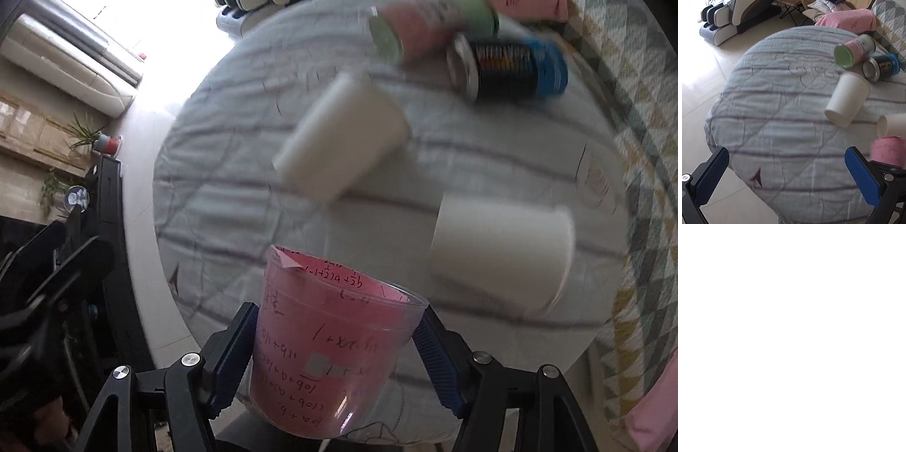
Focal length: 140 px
(1) How far back from the lens is the round desk at (780,121)? Tell me briefly.
Solution: Depth: 25.6 centimetres.
(2) Tell me which of point (879,25) and the green-lidded jar at (854,51) is more distant from the lens. Answer in a sentence.
Solution: Point (879,25) sits farther back.
(3) depth of point (888,29)
Answer in a sentence.
Solution: The camera is 85.1 centimetres from point (888,29).
